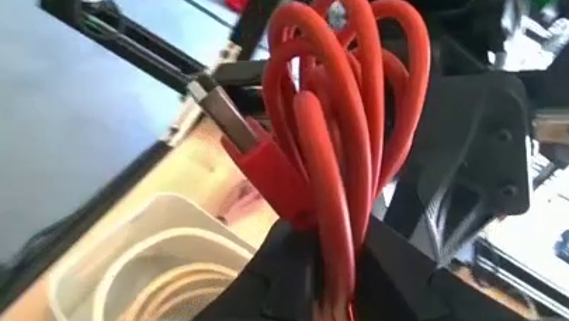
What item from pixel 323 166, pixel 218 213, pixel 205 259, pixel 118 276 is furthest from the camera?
pixel 218 213

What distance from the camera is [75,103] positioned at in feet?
5.539

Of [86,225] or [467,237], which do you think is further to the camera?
[86,225]

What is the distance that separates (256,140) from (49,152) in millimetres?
1555

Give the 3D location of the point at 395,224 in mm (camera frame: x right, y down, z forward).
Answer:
(32, 19, 133)

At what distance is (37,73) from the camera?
1.705m

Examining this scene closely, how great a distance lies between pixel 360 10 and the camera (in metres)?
0.088

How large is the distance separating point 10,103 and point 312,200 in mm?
1727

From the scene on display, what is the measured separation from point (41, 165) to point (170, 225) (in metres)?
1.235

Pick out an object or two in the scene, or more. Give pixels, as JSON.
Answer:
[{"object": "red strands", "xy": [328, 240]}]

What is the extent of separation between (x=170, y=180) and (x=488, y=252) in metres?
0.476

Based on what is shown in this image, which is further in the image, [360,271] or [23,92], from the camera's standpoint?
[23,92]

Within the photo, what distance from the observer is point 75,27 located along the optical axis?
24.58 inches

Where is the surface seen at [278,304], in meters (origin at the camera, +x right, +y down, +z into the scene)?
(-0.001, 0.020, 0.063)

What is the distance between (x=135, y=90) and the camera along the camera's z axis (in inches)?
76.05

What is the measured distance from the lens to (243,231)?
1.642 ft

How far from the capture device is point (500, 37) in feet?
0.528

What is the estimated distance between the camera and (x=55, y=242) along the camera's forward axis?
38.4 cm
